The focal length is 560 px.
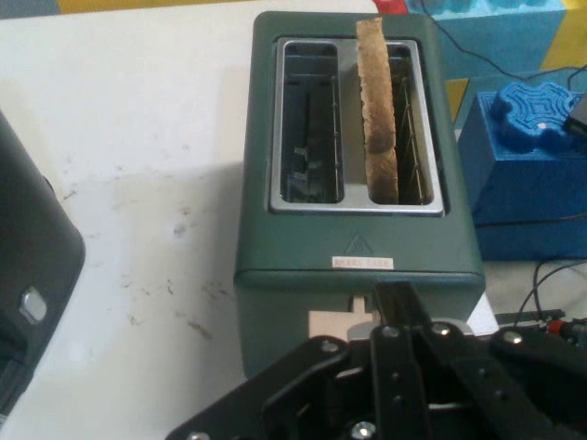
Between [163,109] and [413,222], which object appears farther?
[163,109]

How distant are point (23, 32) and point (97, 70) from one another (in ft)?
0.358

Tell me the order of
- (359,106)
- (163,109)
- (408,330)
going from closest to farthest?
(408,330), (359,106), (163,109)

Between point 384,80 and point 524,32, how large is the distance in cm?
92.5

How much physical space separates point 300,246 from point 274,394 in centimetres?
16.8

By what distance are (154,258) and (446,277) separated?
26.4 cm

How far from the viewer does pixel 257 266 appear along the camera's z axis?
277 millimetres

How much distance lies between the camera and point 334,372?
13.1cm

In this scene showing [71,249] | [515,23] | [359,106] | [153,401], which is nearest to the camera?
[359,106]

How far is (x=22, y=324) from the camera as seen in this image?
0.380 meters

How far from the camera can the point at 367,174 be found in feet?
0.994

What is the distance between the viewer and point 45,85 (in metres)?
0.574

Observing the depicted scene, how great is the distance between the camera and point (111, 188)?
0.501 m

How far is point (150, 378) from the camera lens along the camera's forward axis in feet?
1.331

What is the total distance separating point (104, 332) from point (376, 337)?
13.32 inches

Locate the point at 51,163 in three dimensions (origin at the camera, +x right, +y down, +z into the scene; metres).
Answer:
(-0.220, -0.051, 0.516)

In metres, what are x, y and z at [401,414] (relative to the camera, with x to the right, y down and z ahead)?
(0.020, 0.035, 0.102)

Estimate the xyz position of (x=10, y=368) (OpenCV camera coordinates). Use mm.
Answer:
(-192, 101, 385)

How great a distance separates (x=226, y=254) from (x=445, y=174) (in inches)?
8.48

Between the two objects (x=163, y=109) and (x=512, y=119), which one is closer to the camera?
(x=163, y=109)

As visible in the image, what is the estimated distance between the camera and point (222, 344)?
1.380 feet

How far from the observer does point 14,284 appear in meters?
0.364
